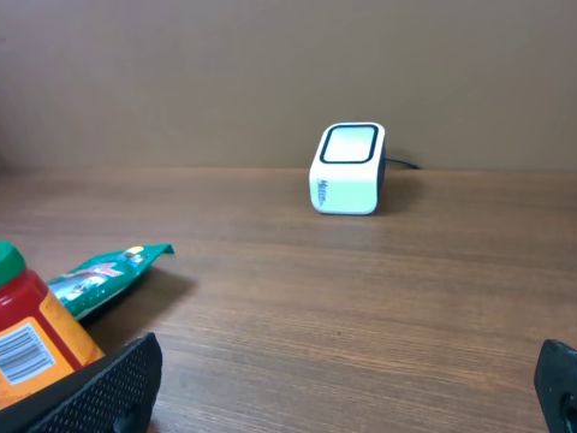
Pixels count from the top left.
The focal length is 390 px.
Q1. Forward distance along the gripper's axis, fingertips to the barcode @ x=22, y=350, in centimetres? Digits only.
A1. 10

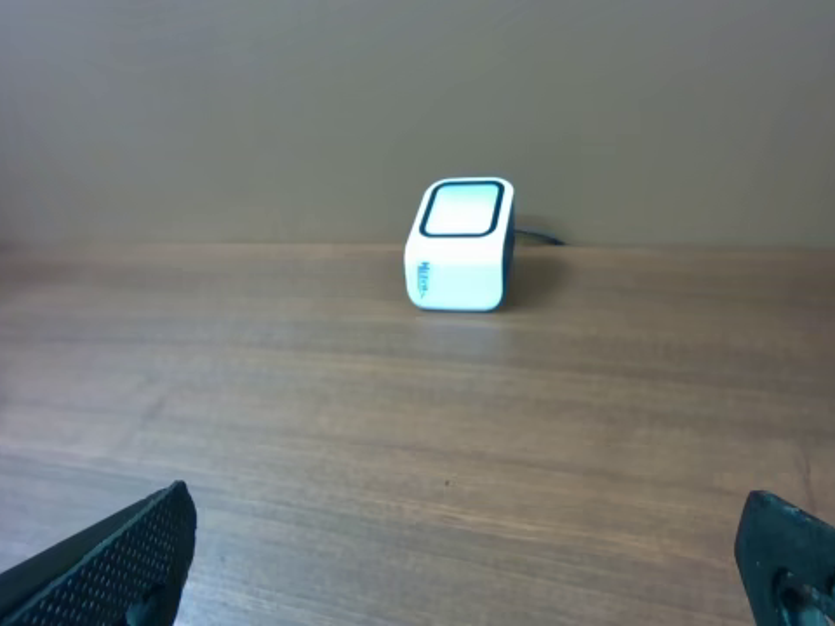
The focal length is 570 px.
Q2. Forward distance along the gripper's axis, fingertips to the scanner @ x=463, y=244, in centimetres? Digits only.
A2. 41

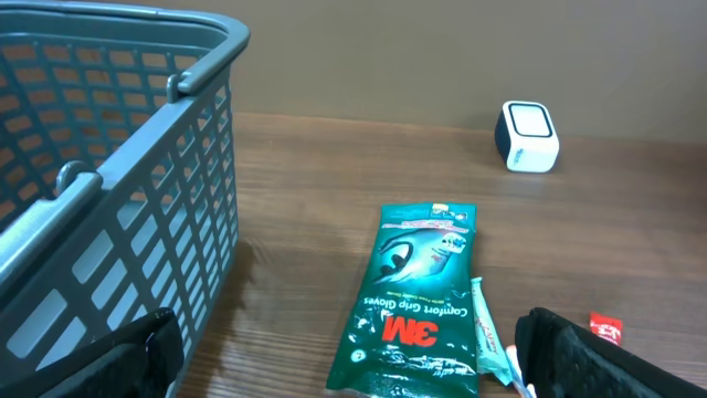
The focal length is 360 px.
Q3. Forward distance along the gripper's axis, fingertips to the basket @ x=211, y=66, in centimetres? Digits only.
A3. 20

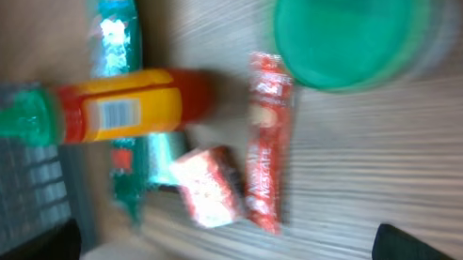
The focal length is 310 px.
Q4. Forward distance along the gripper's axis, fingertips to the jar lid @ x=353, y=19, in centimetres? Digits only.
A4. 6

